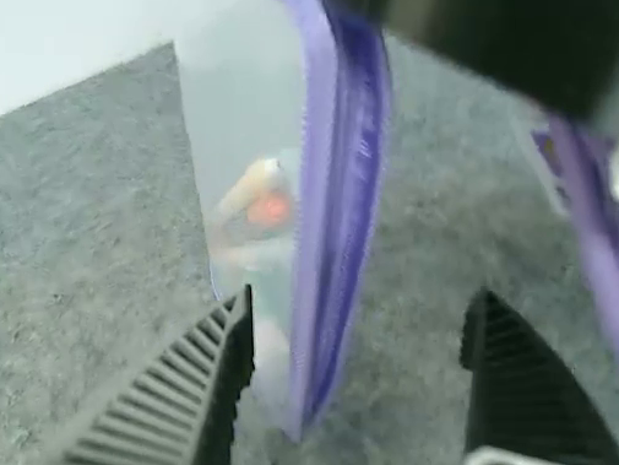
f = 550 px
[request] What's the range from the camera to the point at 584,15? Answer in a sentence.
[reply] Looking through the camera, the point at 584,15 is about 7.5 centimeters away.
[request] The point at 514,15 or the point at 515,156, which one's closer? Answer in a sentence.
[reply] Between the point at 515,156 and the point at 514,15, the one that comes first in depth is the point at 514,15.
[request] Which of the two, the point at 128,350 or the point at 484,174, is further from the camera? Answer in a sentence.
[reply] Between the point at 484,174 and the point at 128,350, the one that lies farther from the camera is the point at 484,174.
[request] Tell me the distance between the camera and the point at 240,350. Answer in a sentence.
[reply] From the viewpoint of this photo, the point at 240,350 is 11.9 centimeters away.
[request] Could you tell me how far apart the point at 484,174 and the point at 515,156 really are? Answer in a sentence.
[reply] The estimated distance from the point at 515,156 to the point at 484,174 is 2.8 centimeters.
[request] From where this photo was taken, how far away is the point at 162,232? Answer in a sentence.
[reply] The distance between the lens and the point at 162,232 is 35.6 centimeters.
